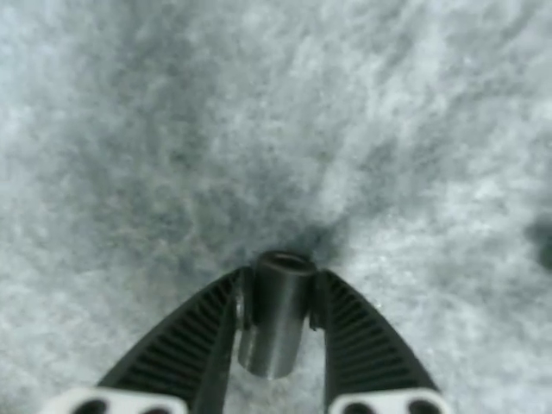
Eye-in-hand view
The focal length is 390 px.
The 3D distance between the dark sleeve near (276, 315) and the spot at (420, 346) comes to 1.6in.
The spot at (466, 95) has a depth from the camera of 3.8in.
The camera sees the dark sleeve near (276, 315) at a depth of 4.3in.
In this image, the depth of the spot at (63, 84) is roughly 4.8in.
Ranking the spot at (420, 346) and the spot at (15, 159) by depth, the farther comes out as the spot at (15, 159).
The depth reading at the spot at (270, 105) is 4.2in.
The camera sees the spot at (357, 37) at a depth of 3.9in.
